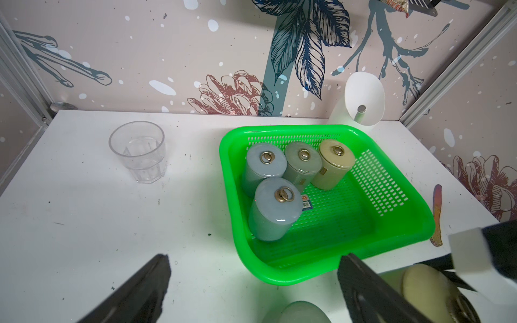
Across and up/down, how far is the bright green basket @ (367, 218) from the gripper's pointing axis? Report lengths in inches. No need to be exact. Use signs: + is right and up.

[10, -8]

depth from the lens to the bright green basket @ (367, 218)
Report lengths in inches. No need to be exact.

16

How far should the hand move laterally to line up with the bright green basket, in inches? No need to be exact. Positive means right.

10

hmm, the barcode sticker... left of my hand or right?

right

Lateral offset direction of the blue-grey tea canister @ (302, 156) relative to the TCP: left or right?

right

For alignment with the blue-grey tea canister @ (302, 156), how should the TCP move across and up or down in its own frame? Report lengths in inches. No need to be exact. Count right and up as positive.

[4, -3]

